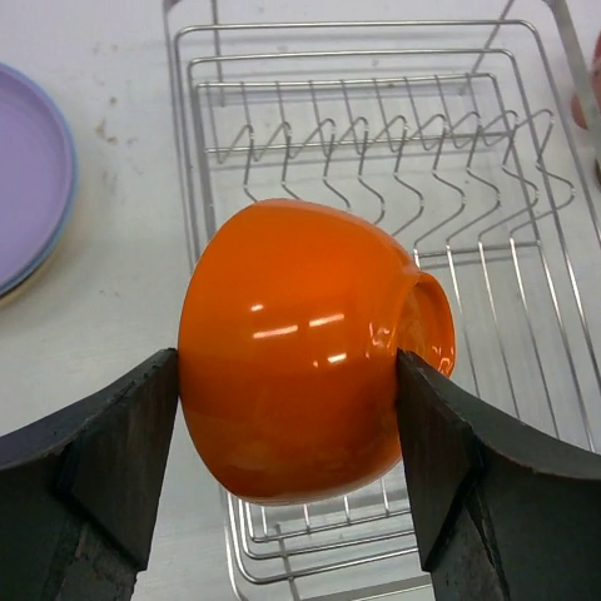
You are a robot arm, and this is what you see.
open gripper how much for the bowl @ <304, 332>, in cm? roughly 7.2 cm
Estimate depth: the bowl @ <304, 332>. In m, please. That's 0.132 m.
